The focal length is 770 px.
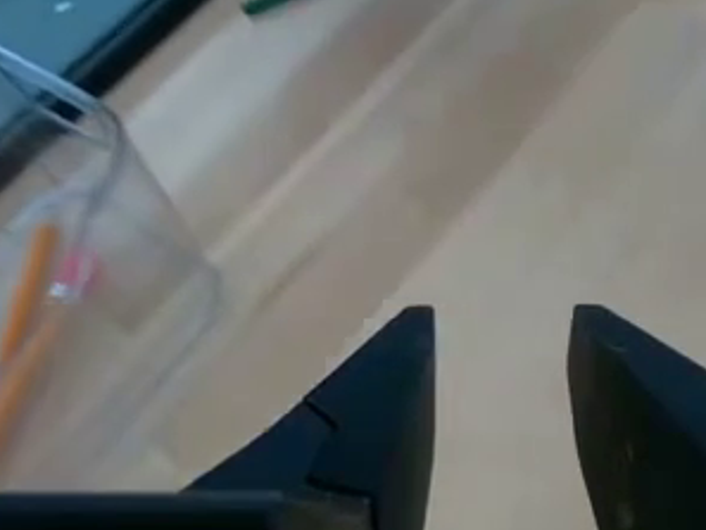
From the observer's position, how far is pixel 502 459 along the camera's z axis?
11.58 inches

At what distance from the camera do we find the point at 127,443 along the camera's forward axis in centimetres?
35.1

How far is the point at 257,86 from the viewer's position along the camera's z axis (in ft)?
1.441

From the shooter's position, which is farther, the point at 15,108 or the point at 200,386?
the point at 15,108

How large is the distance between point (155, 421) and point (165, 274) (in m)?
0.076

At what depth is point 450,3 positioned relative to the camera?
427 millimetres

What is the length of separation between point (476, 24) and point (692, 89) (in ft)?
0.405

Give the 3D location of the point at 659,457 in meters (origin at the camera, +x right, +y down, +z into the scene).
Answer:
(0.029, 0.018, 0.071)

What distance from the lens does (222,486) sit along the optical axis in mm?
62

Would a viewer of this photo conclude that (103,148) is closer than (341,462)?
No

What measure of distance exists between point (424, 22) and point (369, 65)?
4.1cm

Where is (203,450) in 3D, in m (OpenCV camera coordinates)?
(-0.062, 0.078, 0.338)

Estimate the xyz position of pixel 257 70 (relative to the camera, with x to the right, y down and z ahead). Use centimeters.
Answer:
(-5.4, -11.3, 44.6)

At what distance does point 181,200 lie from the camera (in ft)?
1.356

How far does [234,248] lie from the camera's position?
1.268 ft

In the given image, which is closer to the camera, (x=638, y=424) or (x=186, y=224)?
(x=638, y=424)

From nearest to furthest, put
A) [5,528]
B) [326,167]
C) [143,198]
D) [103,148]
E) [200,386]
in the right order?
[5,528] → [200,386] → [326,167] → [143,198] → [103,148]

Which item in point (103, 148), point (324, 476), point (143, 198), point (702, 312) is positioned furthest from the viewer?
point (103, 148)

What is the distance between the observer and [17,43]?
215.7cm

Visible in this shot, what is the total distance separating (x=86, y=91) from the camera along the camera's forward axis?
0.471 m

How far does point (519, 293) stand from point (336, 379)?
0.830 feet

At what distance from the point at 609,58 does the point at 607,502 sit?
0.331 m
